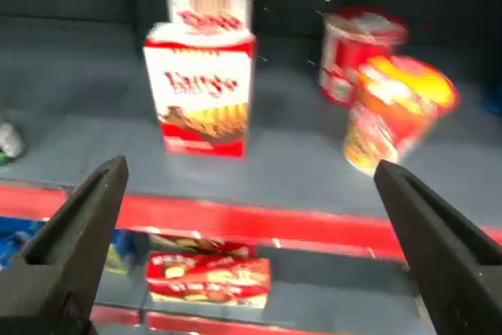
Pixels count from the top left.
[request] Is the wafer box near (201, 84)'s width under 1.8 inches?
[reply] No.
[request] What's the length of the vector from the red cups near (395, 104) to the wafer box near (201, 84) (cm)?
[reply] 18.9 centimetres.
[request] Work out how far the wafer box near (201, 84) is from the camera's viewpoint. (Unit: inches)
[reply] 12.9 inches.
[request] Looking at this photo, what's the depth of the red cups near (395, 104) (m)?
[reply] 0.302 metres.
